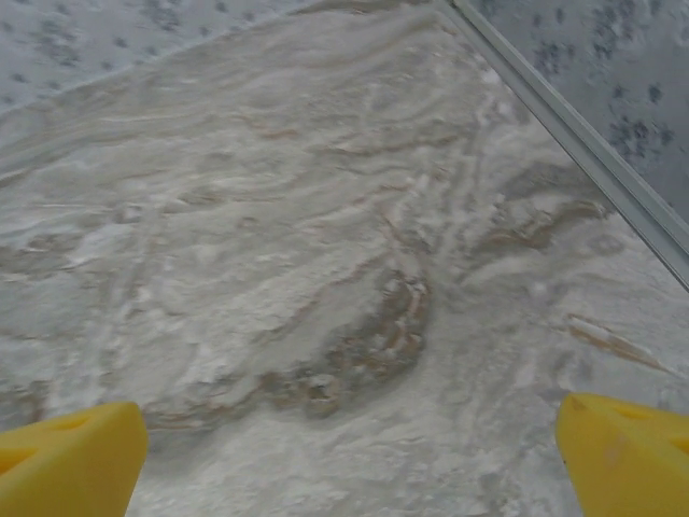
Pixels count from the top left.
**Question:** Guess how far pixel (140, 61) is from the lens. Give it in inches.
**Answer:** 17.5 in.

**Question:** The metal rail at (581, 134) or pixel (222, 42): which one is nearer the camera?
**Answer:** The metal rail at (581, 134).

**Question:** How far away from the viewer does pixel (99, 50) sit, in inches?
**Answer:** 16.7 in.

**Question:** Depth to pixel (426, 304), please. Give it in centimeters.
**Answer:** 25.3 cm.

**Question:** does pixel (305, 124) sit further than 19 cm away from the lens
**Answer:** Yep.

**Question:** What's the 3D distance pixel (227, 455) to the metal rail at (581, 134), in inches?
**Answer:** 13.1 in.

